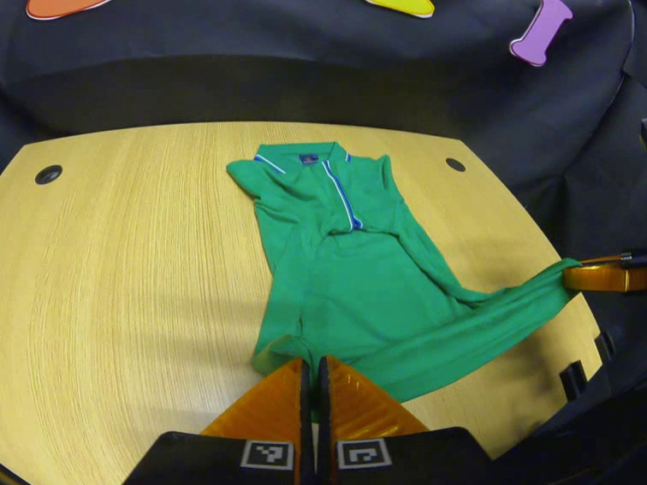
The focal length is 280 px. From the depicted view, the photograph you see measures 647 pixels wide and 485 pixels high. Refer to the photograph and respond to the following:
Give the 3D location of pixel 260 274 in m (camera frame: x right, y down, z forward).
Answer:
(-0.059, 0.034, 0.251)

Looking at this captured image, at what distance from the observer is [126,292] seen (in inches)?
8.01

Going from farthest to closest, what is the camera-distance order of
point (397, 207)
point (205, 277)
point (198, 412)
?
1. point (397, 207)
2. point (205, 277)
3. point (198, 412)

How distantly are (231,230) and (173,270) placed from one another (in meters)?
0.076

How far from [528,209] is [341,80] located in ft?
2.158

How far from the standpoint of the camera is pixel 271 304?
0.763 ft

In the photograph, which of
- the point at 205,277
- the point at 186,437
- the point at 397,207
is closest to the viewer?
the point at 186,437

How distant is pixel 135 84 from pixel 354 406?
45.1cm

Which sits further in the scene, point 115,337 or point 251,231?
point 251,231

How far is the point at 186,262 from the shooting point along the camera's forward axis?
23.9 centimetres

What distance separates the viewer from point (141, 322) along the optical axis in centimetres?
19.3

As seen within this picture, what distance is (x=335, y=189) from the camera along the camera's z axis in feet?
1.097

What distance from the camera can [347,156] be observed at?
1.264 feet

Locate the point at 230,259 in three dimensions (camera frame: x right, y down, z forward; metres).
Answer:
(-0.089, 0.018, 0.252)

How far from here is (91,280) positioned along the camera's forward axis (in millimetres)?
198

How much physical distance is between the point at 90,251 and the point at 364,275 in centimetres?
29.9

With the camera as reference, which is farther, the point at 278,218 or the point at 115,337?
the point at 278,218

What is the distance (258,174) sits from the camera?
317mm

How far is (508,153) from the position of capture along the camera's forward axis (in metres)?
0.538

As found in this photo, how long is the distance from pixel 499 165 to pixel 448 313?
21.09 inches

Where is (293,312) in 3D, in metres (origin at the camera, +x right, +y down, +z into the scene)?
(-0.026, 0.070, 0.233)

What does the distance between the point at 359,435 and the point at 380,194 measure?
1.061 feet

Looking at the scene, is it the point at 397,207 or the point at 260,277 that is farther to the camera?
the point at 397,207
